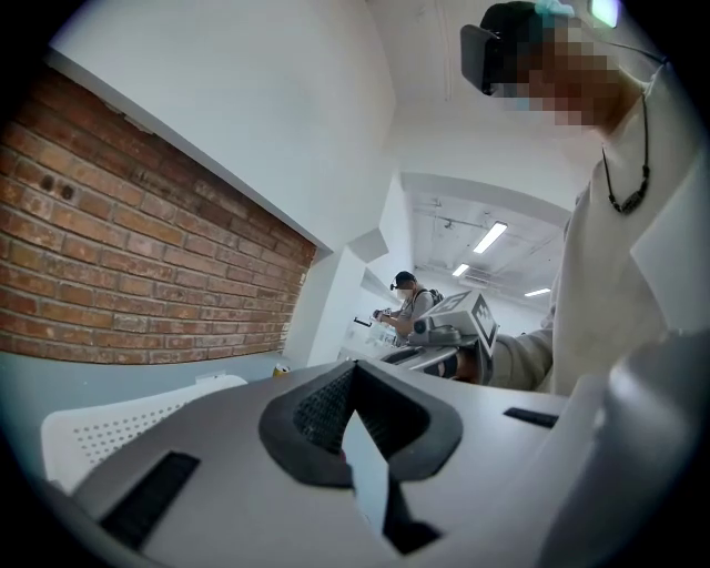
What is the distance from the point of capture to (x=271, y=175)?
49.0 centimetres

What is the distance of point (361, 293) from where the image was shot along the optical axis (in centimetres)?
207.2

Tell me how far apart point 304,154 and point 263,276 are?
57.7 cm

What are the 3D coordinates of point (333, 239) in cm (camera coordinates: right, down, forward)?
(-13.2, -23.3, 94.2)

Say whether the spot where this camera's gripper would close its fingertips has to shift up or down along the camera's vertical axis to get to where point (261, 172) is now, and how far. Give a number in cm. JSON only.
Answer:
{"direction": "up", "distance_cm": 40.8}

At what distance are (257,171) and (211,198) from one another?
19.3 cm

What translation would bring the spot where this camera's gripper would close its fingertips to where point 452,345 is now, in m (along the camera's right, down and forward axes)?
(0.096, 0.019, 0.050)

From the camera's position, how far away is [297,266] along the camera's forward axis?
943 millimetres

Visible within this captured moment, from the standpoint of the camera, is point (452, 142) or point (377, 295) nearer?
point (452, 142)

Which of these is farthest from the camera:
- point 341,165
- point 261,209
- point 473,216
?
point 473,216

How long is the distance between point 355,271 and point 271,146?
89.8 cm

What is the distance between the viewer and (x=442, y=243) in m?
3.987

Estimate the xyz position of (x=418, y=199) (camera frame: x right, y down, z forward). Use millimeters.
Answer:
(1112, -1432, 2704)

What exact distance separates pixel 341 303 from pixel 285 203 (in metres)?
0.720

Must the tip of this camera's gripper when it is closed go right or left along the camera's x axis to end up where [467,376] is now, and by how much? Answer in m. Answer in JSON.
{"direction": "right", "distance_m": 0.114}

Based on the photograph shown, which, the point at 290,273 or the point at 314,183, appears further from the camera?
the point at 290,273

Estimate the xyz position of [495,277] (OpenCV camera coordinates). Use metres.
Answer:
(4.671, -0.048, 4.664)

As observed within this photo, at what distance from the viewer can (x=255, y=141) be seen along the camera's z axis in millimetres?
390

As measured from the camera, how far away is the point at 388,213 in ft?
3.448

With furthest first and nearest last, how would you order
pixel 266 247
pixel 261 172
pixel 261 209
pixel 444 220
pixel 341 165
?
pixel 444 220
pixel 341 165
pixel 266 247
pixel 261 209
pixel 261 172

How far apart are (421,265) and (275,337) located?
5.869m

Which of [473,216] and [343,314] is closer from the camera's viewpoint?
[343,314]

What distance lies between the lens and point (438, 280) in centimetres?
594.2

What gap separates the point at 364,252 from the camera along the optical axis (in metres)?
1.166

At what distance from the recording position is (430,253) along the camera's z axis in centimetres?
477.9

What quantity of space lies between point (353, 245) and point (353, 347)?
38.88 inches

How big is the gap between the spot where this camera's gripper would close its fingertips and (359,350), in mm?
1550
